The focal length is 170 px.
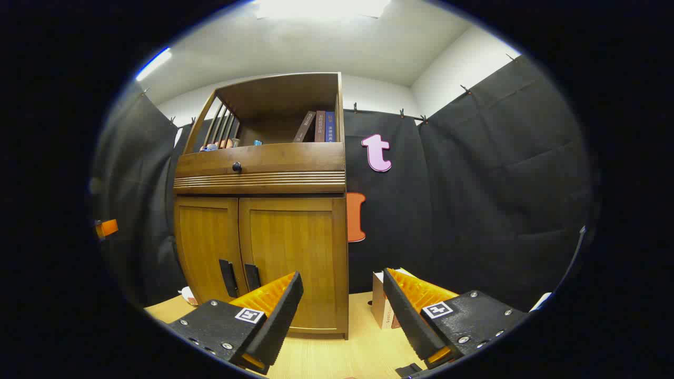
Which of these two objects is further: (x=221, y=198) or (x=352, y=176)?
(x=352, y=176)

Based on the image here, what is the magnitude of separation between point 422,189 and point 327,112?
2.726 ft

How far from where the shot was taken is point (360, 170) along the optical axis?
1.047 m

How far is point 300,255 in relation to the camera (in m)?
0.399

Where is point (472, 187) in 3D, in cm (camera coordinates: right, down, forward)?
(76.7, -3.6, 73.6)

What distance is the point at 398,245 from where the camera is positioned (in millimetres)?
979

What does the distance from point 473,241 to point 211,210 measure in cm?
117.9

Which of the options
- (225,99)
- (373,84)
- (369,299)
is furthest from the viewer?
(373,84)

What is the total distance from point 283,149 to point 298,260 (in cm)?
33.8

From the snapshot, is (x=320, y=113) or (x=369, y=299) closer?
(x=320, y=113)

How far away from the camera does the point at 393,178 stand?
3.480 feet

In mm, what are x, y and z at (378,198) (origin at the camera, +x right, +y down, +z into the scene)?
(251, 35, 1024)

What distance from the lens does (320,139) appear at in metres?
0.651

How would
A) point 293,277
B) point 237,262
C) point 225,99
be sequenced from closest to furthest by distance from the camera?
1. point 293,277
2. point 237,262
3. point 225,99

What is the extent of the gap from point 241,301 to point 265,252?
0.352 metres

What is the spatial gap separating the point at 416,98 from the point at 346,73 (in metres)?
1.071

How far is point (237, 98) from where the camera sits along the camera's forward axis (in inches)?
23.52

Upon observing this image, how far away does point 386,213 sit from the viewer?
1.010 m

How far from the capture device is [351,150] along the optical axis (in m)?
1.067

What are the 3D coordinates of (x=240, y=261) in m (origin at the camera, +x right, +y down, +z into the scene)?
(-0.274, 0.218, 0.378)

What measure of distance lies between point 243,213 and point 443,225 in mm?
1101

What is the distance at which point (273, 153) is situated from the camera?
41.9cm

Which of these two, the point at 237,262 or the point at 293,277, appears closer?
the point at 293,277
